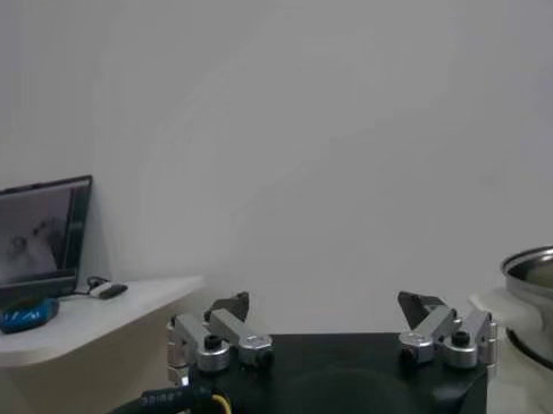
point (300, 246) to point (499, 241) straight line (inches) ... 13.4
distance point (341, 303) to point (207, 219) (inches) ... 11.8
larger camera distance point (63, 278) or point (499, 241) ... point (63, 278)
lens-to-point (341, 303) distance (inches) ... 26.3
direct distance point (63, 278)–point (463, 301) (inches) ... 28.7
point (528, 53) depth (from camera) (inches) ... 22.5
